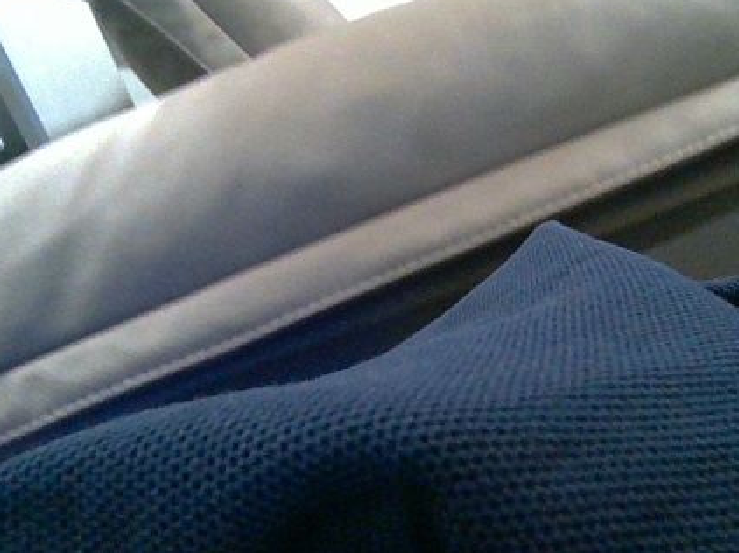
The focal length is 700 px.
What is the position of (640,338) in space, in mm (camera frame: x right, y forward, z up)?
(27, 67, -6)

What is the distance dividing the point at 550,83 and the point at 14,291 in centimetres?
22.3

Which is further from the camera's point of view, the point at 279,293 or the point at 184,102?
the point at 184,102

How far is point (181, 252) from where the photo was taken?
0.896ft

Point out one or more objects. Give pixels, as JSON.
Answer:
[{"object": "pale stitched cushion", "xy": [398, 168]}]

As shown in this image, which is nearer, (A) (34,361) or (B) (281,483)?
(B) (281,483)

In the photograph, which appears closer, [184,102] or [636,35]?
[636,35]

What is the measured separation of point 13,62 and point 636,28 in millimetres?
809

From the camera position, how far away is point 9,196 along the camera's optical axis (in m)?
0.315

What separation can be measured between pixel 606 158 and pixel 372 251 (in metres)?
0.090

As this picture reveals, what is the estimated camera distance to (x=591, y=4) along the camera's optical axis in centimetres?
26.3

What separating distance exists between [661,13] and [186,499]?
260 millimetres

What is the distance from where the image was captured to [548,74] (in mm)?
254

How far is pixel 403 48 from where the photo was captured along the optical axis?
0.273 m

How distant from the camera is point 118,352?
0.889 feet

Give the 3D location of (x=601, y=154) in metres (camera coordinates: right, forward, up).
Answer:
(0.083, 0.243, 0.043)

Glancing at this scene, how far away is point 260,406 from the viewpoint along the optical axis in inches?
2.59

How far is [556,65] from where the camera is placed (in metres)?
0.255
